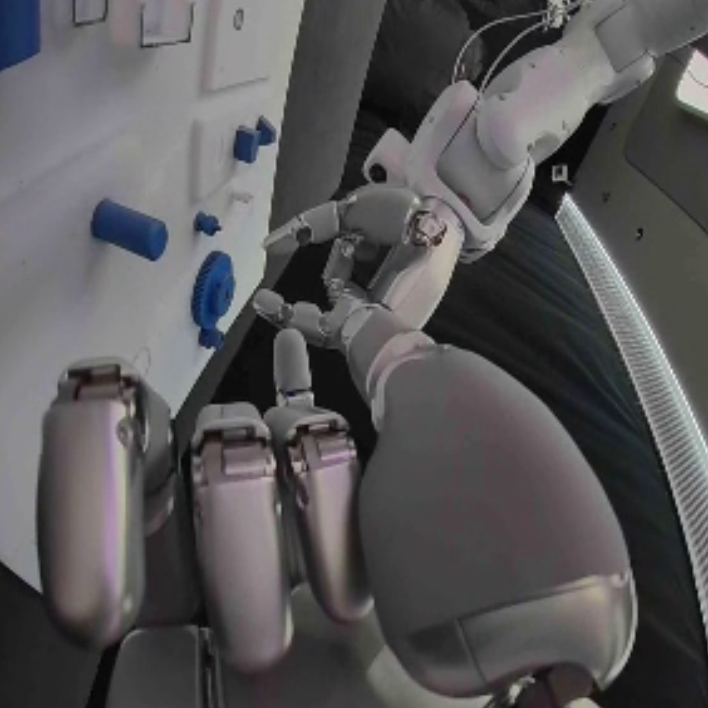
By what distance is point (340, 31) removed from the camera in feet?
1.409

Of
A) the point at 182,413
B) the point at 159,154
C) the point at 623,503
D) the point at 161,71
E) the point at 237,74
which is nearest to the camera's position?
the point at 161,71

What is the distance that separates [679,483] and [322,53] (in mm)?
1648

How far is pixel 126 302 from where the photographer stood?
0.596ft

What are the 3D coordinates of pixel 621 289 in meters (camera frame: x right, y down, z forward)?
(1.538, -0.317, 1.556)

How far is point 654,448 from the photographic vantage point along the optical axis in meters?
1.103

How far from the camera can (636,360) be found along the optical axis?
134.5cm

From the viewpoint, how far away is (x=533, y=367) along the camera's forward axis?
1.215 metres

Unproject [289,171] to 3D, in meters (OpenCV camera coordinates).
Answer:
(-0.095, -0.210, 0.459)

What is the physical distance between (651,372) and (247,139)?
5.966 ft

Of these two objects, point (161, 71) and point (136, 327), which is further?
point (136, 327)

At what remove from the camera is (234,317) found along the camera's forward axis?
1.326ft

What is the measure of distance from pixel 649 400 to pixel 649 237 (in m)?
0.778

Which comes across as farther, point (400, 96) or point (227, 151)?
point (400, 96)

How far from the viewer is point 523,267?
67.40 inches

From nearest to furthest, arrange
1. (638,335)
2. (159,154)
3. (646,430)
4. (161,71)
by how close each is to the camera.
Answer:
1. (161,71)
2. (159,154)
3. (646,430)
4. (638,335)

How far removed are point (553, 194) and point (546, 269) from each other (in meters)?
1.072

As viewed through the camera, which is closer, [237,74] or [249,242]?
[237,74]

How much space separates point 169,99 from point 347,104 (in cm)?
54.5

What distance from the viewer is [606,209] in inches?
73.05

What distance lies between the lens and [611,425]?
1126 mm

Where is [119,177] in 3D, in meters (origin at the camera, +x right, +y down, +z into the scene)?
(-0.121, -0.073, 0.142)

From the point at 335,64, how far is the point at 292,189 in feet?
0.600
